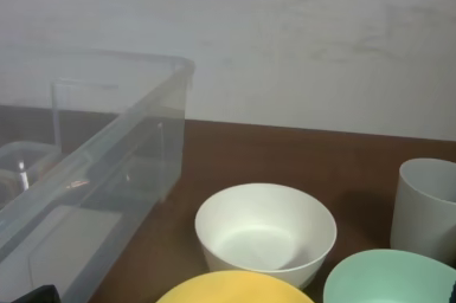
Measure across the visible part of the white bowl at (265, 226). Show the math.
Physical size ≈ 11.7 cm
Edges: (195, 218), (333, 244)
Size in pixels = √((333 - 195)² + (244 - 218)²) = 140 px
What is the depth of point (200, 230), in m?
0.321
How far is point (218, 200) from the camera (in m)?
0.353
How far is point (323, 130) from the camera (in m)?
0.617
